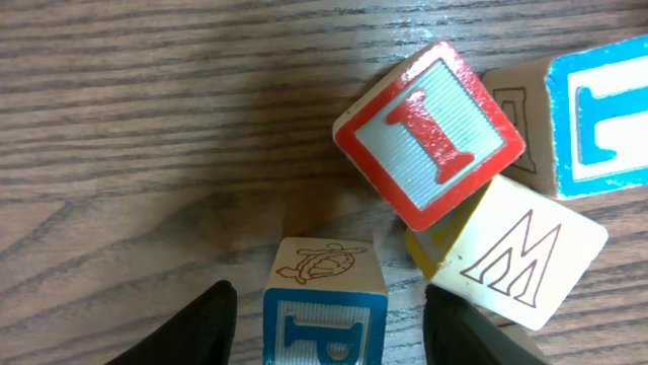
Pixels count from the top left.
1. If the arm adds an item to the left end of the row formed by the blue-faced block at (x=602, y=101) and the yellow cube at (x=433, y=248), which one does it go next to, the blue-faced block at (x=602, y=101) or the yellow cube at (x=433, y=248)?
The yellow cube
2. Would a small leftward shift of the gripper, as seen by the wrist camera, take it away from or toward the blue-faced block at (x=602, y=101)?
Away from
